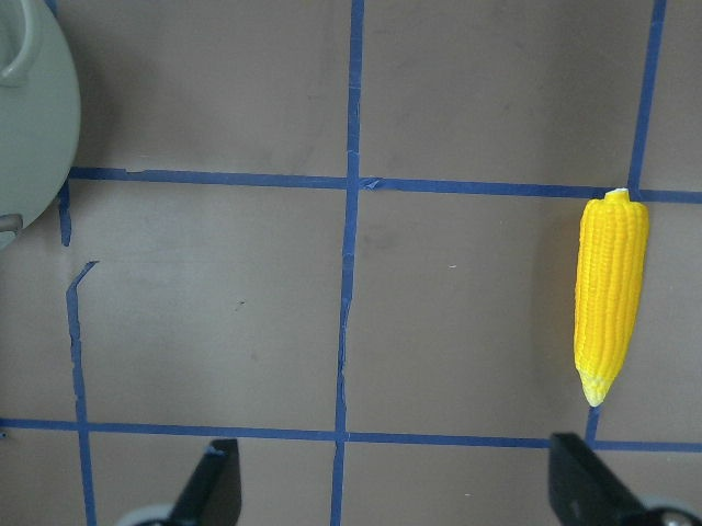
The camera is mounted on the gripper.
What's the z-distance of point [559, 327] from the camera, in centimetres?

I'd estimate 45.9 cm.

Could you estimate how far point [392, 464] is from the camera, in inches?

19.3 in, roughly.

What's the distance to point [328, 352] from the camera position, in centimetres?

Depth: 46.4 cm.

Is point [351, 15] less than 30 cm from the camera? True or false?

false

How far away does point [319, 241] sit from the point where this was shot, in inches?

It's 17.3 in away.

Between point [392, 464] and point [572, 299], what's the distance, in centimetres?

Roughly 23.0 cm in a straight line.

